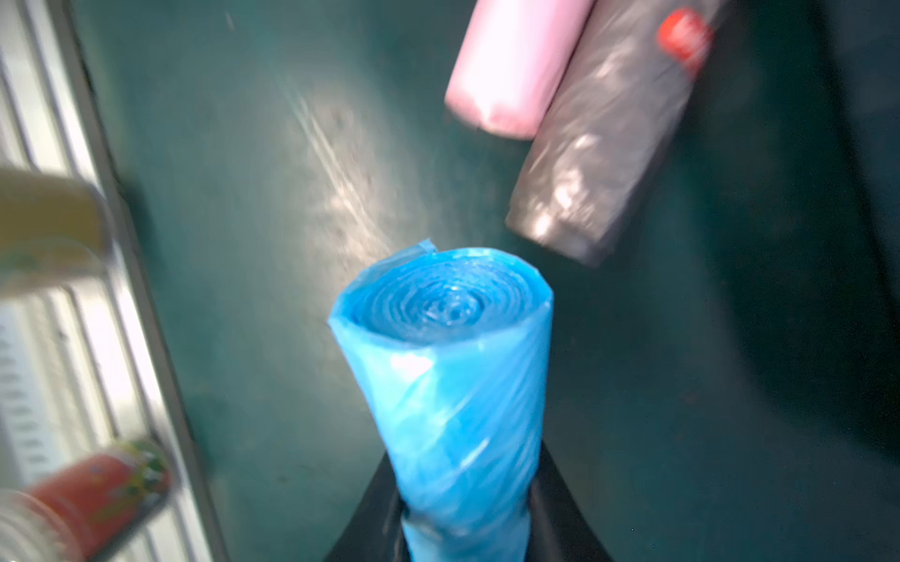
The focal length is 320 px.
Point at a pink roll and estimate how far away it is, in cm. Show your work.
Position in the image: (520, 40)
Opposite edges: (465, 34), (562, 75)
Span in the image = sqrt((562 - 465)^2 + (75 - 34)^2) = 105 px
Physical span: about 4.0 cm
Distance = focal length * physical span / span in the image = 320 * 4.0 / 105 = 12.2 cm
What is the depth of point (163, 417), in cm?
19.2
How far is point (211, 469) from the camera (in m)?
0.199
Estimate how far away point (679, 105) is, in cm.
10.3
